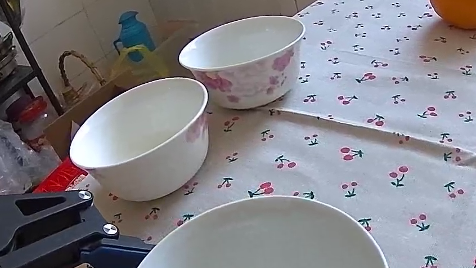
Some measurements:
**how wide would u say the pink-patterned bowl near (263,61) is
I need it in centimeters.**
I'd say 8.6 cm.

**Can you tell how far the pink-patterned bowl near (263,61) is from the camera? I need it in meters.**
Around 0.309 m.

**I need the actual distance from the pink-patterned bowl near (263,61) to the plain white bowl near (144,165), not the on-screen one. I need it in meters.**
0.121 m or so.

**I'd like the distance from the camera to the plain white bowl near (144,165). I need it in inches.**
Roughly 10.1 in.

